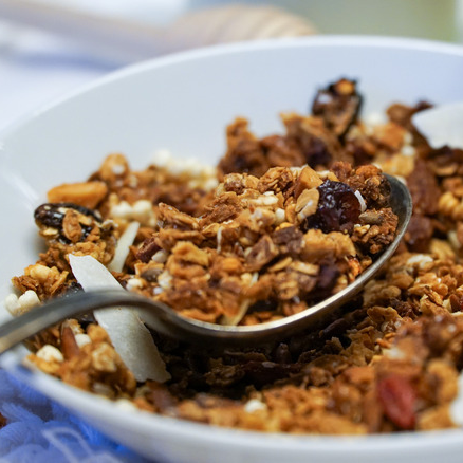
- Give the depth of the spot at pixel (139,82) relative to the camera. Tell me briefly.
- Close to 309 millimeters.
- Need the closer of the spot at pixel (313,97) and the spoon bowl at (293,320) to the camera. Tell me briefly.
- The spoon bowl at (293,320) is in front.
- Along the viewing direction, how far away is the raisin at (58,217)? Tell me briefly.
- Depth: 266 millimeters.
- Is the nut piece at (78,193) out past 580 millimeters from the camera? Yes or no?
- No
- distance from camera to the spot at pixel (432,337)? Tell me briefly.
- The depth is 217 millimeters.
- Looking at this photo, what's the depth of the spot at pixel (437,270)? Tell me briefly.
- I'd estimate 276 millimeters.
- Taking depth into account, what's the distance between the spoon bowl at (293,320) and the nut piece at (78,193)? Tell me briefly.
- About 77 millimeters.
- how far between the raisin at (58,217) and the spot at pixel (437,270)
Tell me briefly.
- It comes to 98 millimeters.
